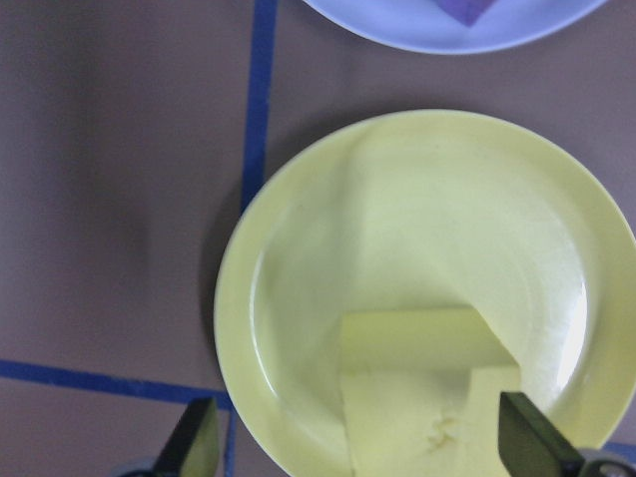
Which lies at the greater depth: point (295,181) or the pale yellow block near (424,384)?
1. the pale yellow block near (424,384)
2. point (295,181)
2
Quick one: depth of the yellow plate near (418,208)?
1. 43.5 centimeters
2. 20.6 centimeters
2
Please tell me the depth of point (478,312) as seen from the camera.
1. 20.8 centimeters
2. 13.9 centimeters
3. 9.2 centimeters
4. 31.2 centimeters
1
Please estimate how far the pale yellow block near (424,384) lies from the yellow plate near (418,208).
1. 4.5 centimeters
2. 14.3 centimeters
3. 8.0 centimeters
3
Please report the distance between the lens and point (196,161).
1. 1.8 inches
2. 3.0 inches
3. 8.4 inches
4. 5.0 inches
3
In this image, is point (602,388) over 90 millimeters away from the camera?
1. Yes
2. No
1
